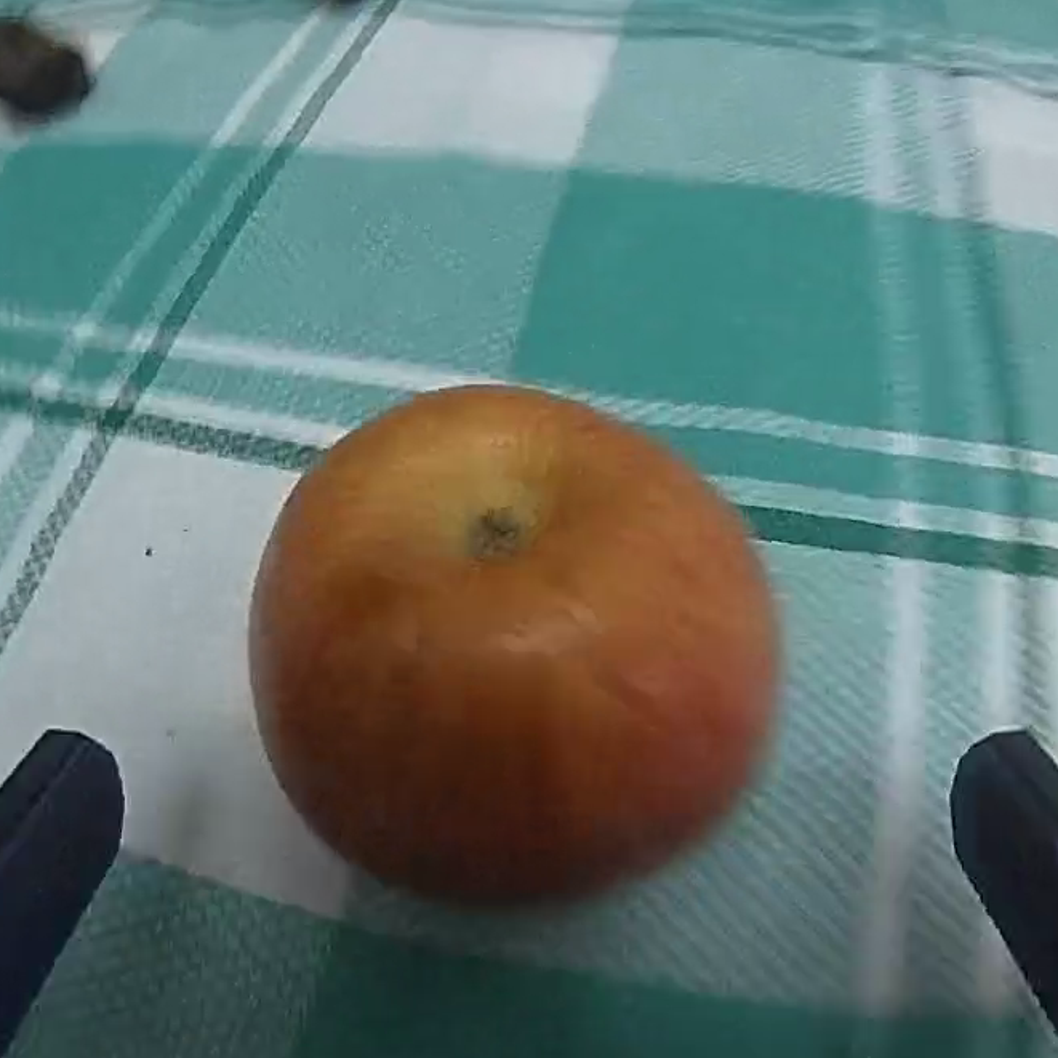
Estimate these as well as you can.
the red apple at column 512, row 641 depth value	0.10m
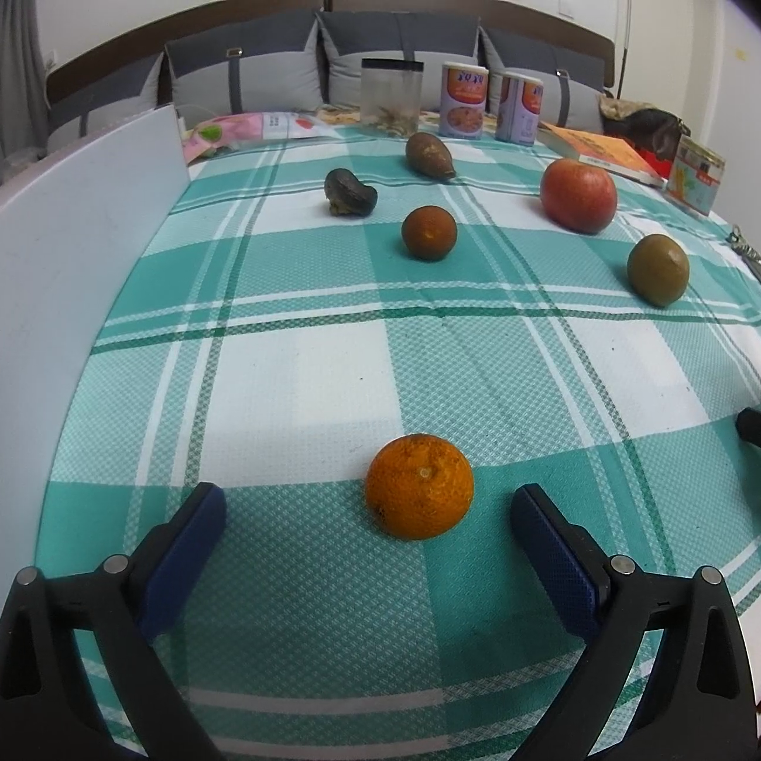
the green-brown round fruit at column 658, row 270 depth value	0.17m
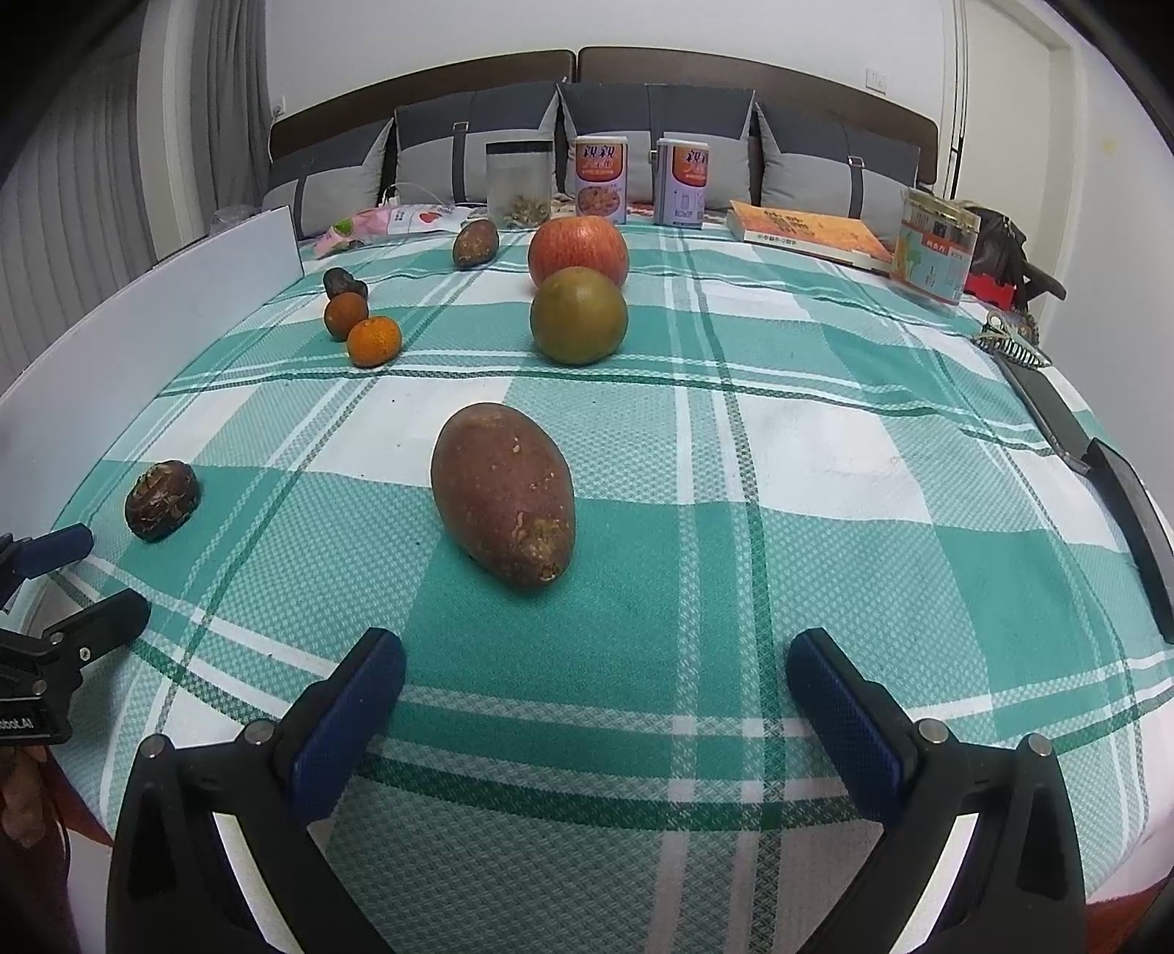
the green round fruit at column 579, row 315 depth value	0.19m
